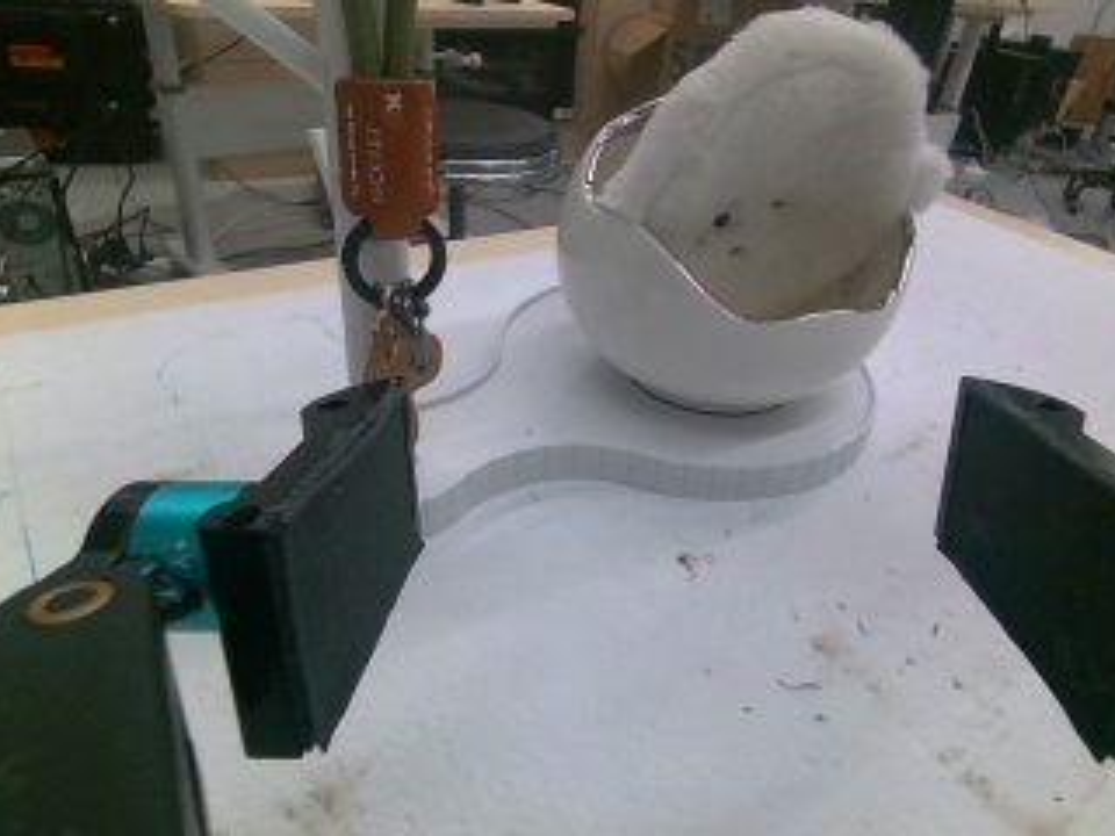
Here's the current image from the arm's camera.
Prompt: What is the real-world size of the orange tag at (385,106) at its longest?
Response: 1.5 in.

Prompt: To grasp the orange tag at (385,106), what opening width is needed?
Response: 0.9 in.

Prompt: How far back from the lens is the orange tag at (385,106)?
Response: 7.1 in.

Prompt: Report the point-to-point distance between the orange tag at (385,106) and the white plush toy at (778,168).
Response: 5.3 in.

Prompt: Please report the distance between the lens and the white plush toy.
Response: 10.1 in.

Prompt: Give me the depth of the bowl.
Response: 10.4 in.

